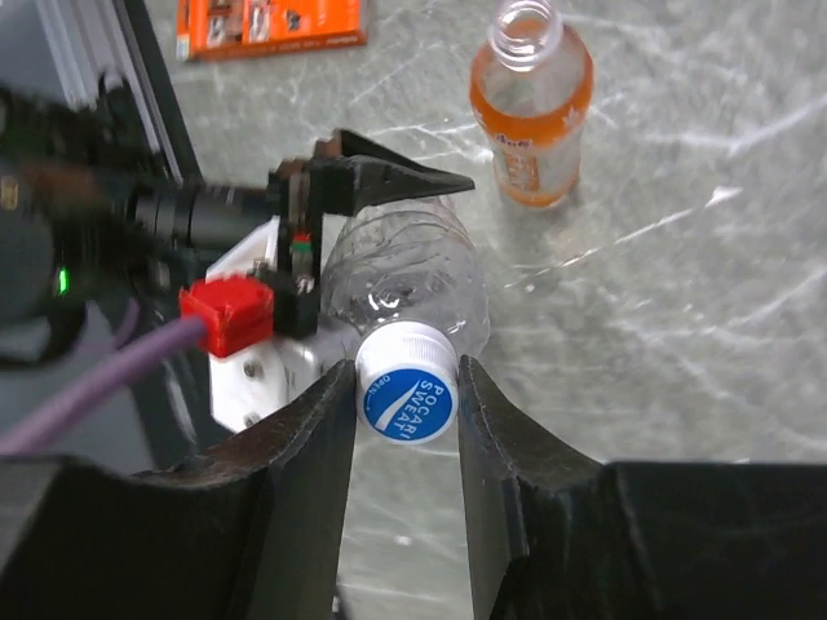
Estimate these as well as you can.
Question: Sweeping the white cap located at (406, 361) away from the bottle located at (533, 74) means moving it which way in the image, left or right?
A. left
B. right
Answer: A. left

Question: Panning a tight window horizontally from the bottle located at (533, 74) toward the white cap located at (406, 361): is that a pan to the right or left?
A. left
B. right
Answer: A. left

